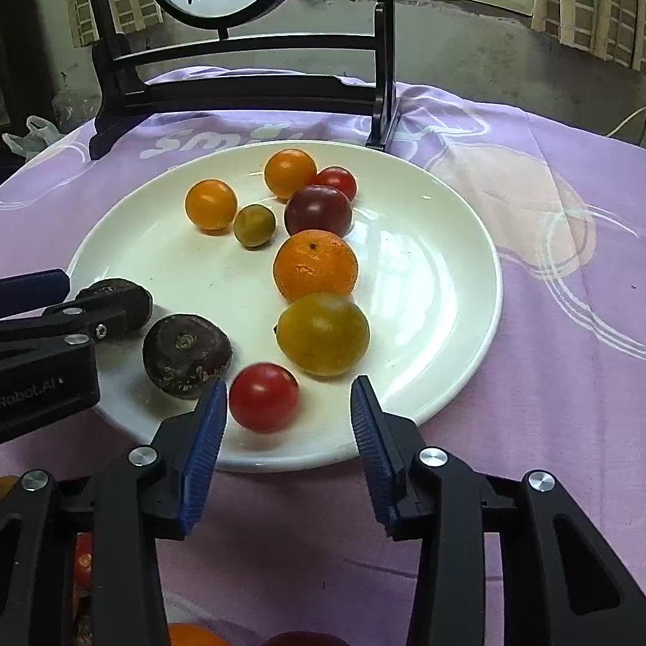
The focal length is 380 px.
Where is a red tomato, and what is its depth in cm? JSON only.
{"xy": [265, 388], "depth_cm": 14.3}
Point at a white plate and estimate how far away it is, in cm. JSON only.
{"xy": [427, 290], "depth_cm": 20.6}
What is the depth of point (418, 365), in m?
0.17
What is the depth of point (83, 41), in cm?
77.7
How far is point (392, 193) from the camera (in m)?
0.26
